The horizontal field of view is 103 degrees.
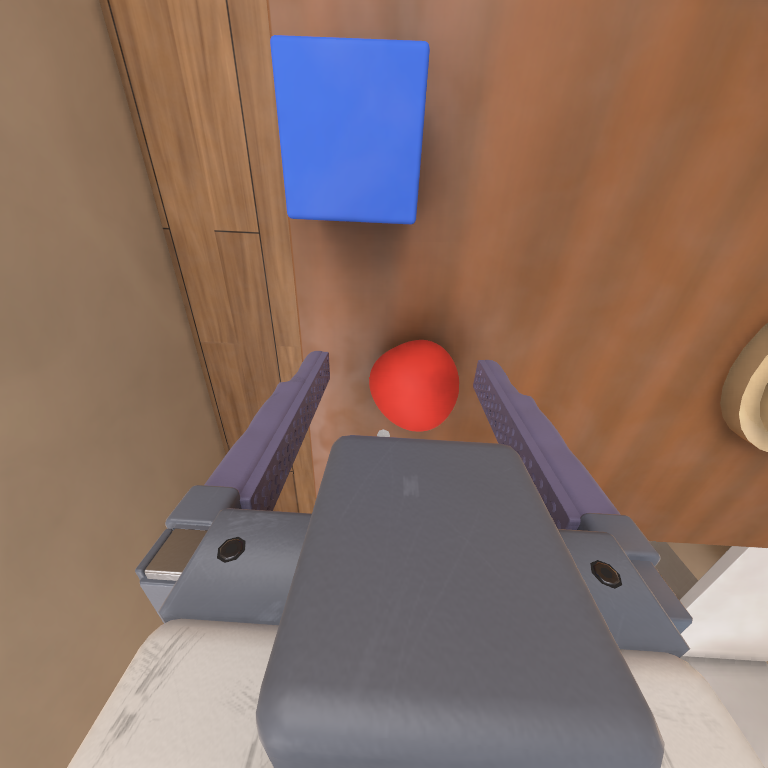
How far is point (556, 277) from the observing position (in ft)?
0.612

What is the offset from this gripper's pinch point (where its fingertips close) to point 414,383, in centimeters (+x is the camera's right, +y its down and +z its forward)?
(0.7, 0.8, -0.3)

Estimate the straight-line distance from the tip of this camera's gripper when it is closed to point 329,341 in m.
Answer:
0.069

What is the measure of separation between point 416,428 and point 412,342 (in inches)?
2.10

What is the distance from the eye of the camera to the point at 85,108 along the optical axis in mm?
683

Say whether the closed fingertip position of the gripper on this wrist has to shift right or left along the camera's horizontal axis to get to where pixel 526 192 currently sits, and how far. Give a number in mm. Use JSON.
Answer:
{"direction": "right", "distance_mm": 68}

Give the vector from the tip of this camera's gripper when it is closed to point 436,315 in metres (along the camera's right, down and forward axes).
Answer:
(0.025, -0.037, 0.032)

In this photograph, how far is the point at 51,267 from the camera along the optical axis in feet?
2.074

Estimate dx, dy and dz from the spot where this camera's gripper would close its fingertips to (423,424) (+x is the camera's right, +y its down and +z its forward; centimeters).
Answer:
(1.3, 3.2, 0.7)

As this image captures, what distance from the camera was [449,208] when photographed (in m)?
0.171

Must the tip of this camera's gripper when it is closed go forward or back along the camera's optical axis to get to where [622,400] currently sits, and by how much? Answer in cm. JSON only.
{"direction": "forward", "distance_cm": 5.8}

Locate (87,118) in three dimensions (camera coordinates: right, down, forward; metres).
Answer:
(-0.679, -0.608, 0.688)

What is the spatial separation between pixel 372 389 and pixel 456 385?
51mm

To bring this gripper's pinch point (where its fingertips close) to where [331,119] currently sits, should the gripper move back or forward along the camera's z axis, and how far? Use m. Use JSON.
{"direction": "back", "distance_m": 0.057}

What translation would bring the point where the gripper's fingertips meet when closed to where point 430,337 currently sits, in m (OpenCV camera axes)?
(0.022, -0.024, 0.040)

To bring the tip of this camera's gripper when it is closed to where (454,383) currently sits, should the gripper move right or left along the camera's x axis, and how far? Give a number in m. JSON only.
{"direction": "right", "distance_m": 0.032}

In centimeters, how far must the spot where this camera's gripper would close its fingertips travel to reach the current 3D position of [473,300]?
7.2

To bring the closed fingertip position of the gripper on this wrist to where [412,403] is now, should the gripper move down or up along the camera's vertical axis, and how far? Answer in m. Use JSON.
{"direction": "down", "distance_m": 0.019}

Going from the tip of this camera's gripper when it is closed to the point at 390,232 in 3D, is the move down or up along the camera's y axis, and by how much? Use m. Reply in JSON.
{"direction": "up", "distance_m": 0.081}

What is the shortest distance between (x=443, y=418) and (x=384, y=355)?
0.053 metres
